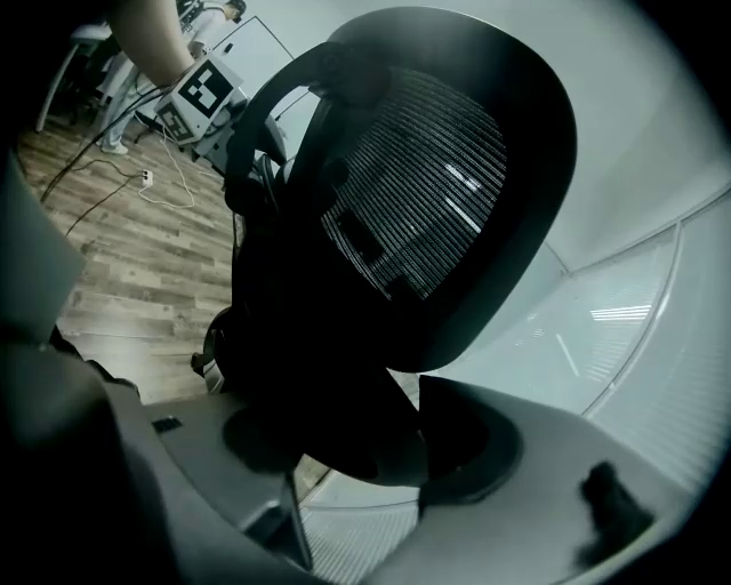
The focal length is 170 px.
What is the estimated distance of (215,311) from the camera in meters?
0.93

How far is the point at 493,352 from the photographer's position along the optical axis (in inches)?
46.79

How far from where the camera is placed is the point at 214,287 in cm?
101.7

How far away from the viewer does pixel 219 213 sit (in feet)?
4.88

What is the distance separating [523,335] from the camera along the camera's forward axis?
3.391 ft

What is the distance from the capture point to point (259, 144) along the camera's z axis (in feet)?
0.62
